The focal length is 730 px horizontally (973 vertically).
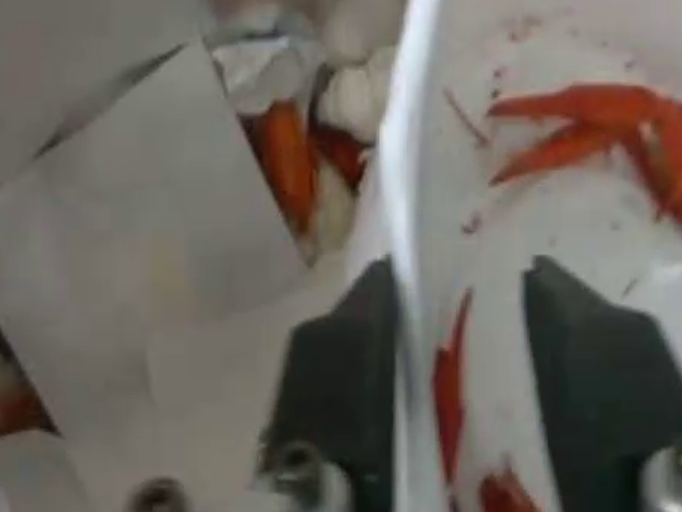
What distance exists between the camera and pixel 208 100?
14.90 inches

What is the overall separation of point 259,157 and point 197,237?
0.05m

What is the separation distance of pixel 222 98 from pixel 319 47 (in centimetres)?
5.8

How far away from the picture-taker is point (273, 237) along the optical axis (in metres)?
0.40

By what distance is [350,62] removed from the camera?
40.4 centimetres

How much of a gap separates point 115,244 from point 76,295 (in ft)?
0.09

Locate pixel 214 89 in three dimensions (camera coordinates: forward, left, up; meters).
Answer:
(0.377, 0.063, 0.064)

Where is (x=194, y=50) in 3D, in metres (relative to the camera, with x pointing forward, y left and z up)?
(0.371, 0.072, 0.077)

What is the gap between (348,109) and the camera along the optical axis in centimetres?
40.1

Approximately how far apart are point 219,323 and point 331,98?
110 millimetres

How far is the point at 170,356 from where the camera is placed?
0.38 meters

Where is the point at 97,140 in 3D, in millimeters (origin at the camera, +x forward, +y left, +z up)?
(369, 118, 43)

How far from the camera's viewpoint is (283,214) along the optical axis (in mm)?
403

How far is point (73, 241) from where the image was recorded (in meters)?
0.37

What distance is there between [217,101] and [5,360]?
140mm

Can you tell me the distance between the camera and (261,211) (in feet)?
1.29

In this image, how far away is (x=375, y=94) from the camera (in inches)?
15.65
